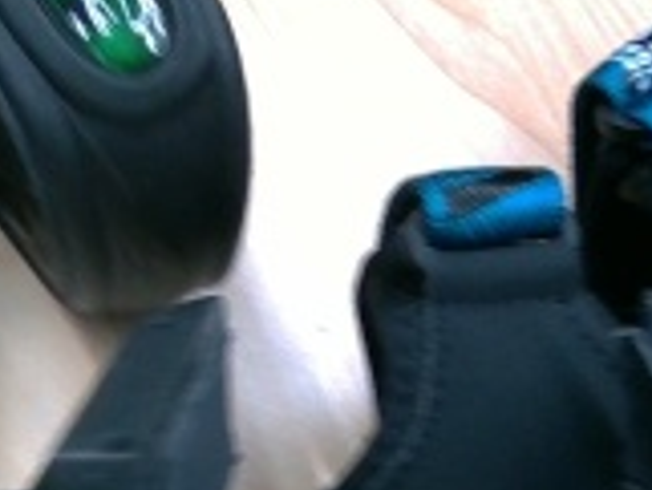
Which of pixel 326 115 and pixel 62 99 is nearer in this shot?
pixel 62 99

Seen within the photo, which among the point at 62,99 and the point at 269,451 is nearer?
the point at 62,99

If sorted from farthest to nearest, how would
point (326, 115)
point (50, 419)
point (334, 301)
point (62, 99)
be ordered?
point (326, 115) → point (334, 301) → point (50, 419) → point (62, 99)

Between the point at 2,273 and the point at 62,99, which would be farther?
the point at 2,273

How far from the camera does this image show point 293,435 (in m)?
0.157

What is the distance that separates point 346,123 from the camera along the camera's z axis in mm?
203

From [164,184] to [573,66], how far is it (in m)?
0.155

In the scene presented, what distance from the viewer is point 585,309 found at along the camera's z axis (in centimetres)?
10.3

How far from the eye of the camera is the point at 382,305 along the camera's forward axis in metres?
0.115

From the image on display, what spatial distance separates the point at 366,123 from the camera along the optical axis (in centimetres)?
20.5

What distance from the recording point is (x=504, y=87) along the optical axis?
22.5 centimetres

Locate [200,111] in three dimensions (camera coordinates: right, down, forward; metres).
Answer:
(-0.016, -0.017, 0.113)

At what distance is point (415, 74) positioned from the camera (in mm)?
219

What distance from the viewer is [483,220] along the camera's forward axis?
110 millimetres

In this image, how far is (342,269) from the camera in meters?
0.180

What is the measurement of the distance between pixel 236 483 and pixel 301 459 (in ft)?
0.041

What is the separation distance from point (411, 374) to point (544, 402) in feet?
0.069

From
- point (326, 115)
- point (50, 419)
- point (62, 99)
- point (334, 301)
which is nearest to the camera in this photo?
point (62, 99)

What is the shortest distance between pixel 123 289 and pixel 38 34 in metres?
0.039

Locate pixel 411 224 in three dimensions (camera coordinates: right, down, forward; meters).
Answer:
(0.011, -0.003, 0.114)

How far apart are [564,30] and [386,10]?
0.172 ft

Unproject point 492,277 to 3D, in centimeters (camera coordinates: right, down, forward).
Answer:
(2.1, 0.4, 10.9)
